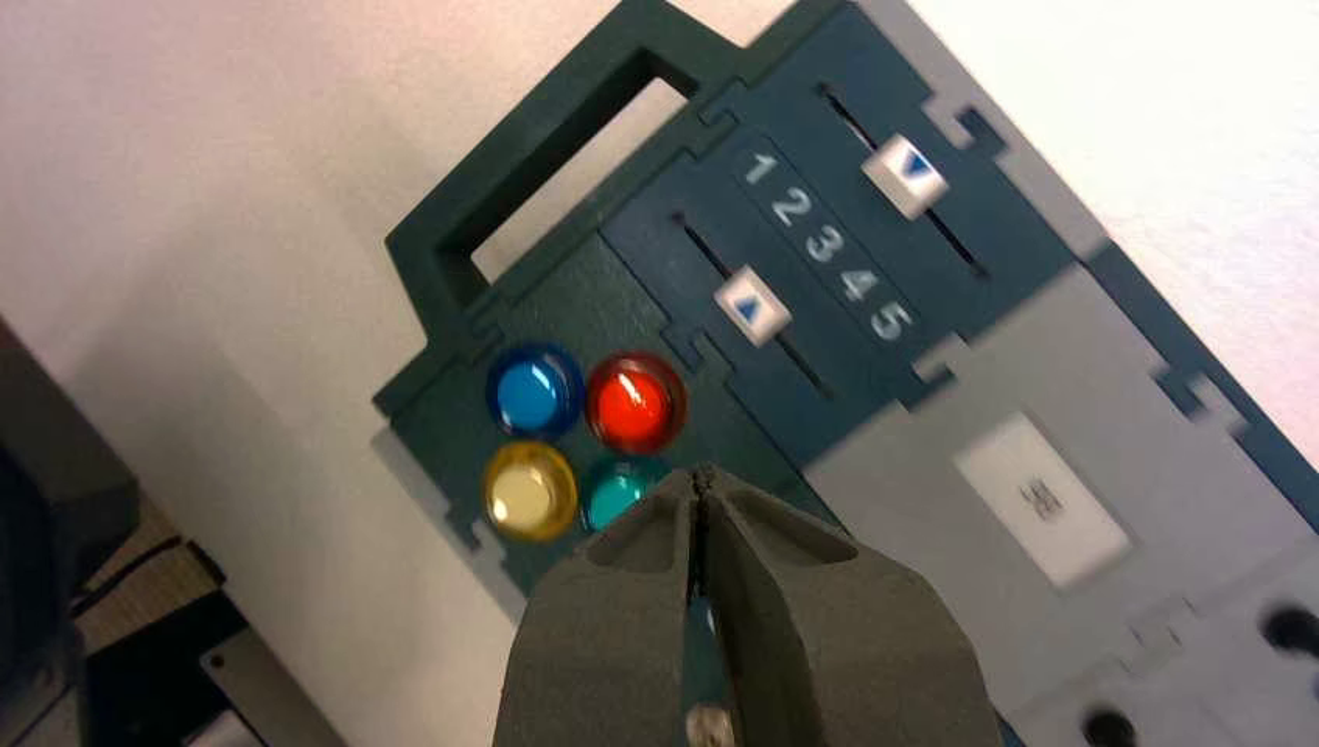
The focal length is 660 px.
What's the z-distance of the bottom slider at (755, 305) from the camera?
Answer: 8 inches
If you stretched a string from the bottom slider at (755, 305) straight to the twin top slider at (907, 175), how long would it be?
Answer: 2 inches
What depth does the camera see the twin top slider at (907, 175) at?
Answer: 7 inches
